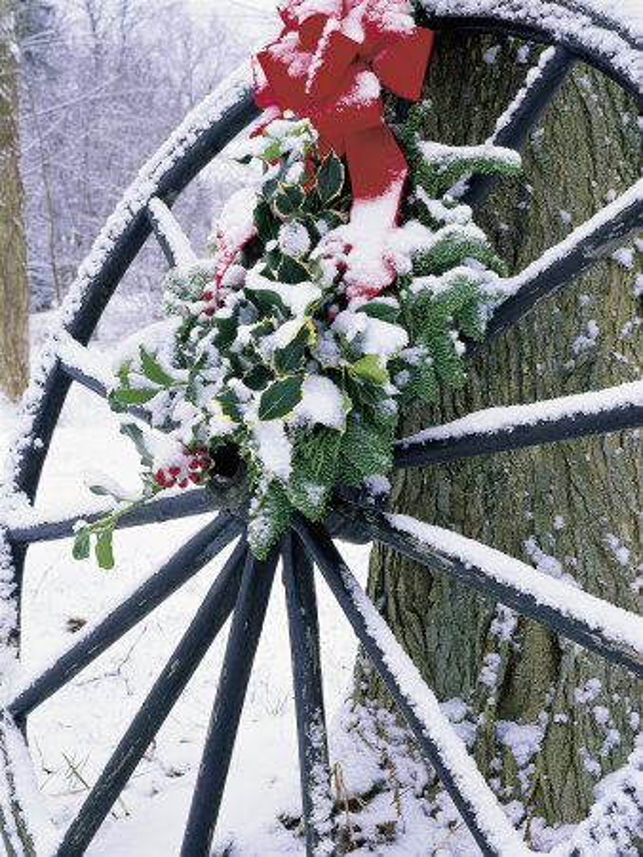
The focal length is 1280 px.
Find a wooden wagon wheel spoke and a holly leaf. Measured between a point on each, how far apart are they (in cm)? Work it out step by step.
Wooden wagon wheel spoke: at (128, 614), depth ≈ 152.5 cm
Holly leaf: at (330, 178), depth ≈ 127.0 cm
Gap across the image ≈ 52.8 cm
Depth gap = 152.5 − 127.0 = 25.5 cm
Total distance = √(gap across the image² + depth gap²) = √(52.8² + 25.5²) = 58.6 cm
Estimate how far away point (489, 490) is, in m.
1.548
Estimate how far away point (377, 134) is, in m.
1.317
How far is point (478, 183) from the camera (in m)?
1.414
